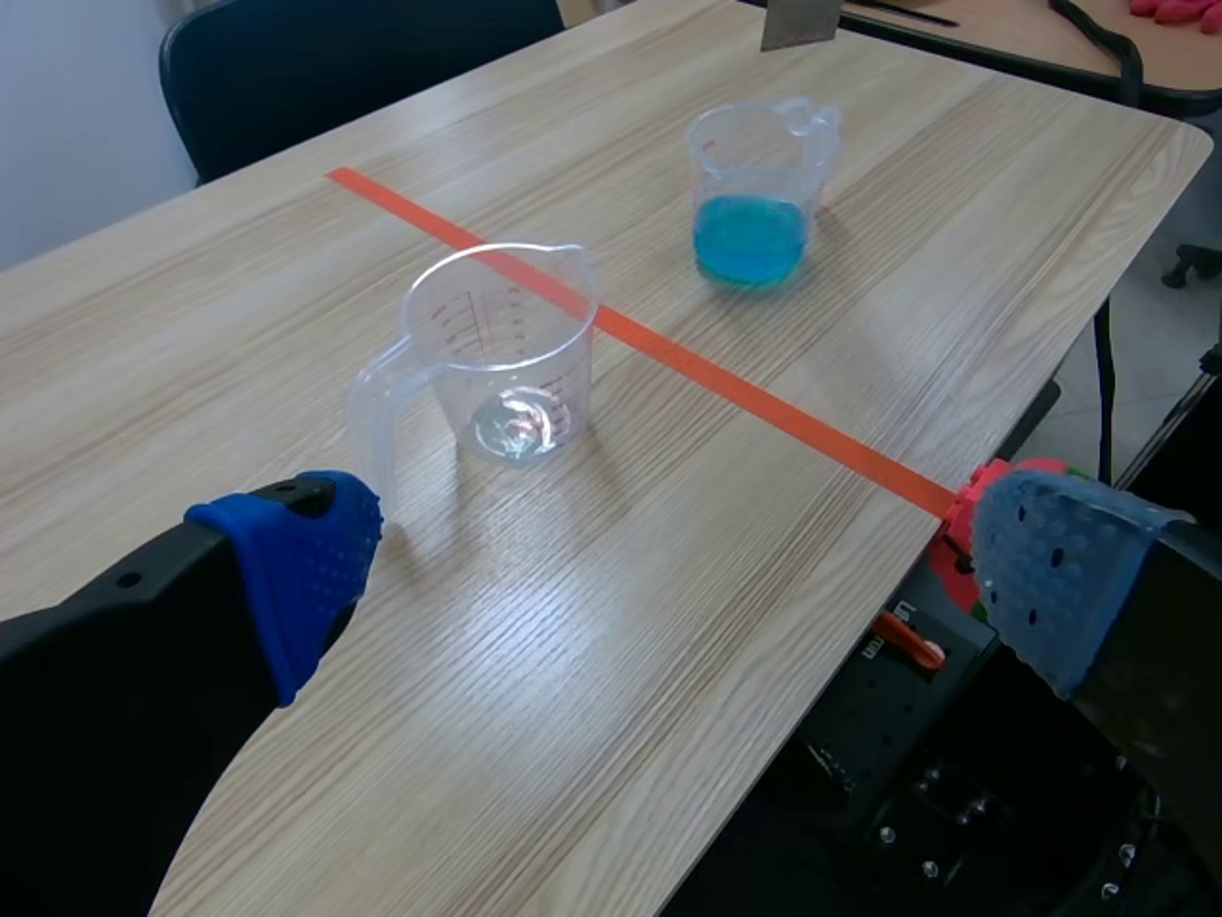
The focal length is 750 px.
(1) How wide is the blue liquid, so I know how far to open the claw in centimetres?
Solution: 7.2cm.
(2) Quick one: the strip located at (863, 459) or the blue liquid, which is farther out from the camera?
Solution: The blue liquid.
